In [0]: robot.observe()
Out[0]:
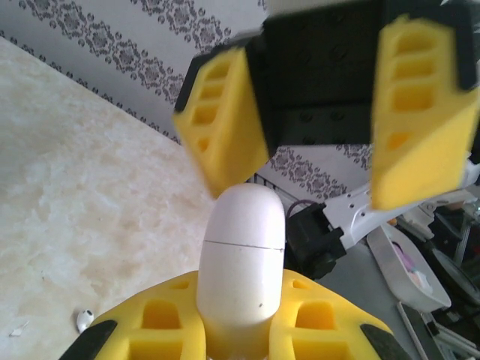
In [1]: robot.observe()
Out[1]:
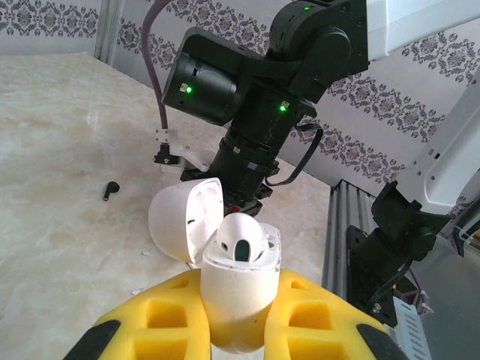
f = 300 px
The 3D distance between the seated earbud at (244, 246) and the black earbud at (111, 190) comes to 35.4 centimeters.
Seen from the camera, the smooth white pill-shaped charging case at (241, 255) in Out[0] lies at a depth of 6.5 centimeters.
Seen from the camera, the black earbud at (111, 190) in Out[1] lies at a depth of 38.6 centimeters.
